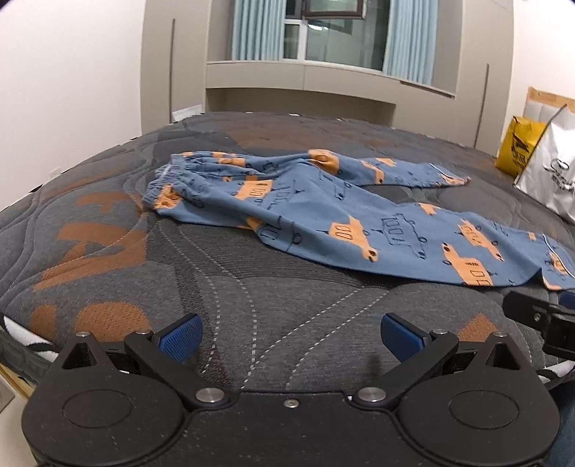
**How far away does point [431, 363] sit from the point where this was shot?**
0.07 metres.

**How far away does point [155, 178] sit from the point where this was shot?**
0.42 metres.

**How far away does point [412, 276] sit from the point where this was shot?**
0.22 metres.

